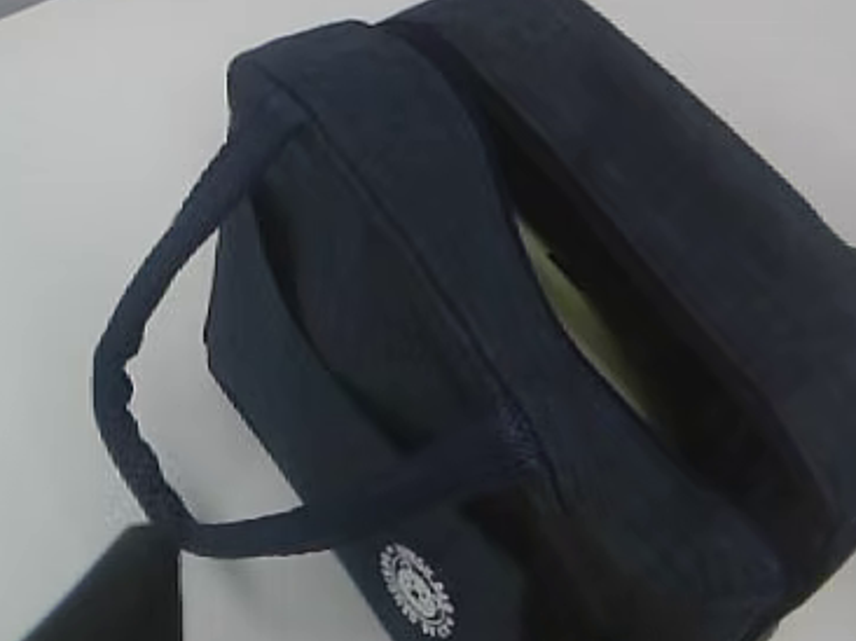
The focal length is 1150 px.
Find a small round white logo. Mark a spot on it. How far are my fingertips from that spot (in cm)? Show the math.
Where the fingertips would meet: pixel (350, 604), depth ≈ 12.0 cm
Small round white logo: pixel (410, 579), depth ≈ 36.8 cm
Forward = object depth − fingertip depth = 36.8 − 12.0 = 24.8 cm
Right of the fingertips ≈ 2.4 cm
Down from the fingertips ≈ 5.7 cm
Total distance = √(forward² + right² + down²) = √(24.8² + 2.4² + 5.7²) = 25.6 cm
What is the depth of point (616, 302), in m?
0.33
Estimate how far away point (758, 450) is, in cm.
29.6
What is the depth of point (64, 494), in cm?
45.3
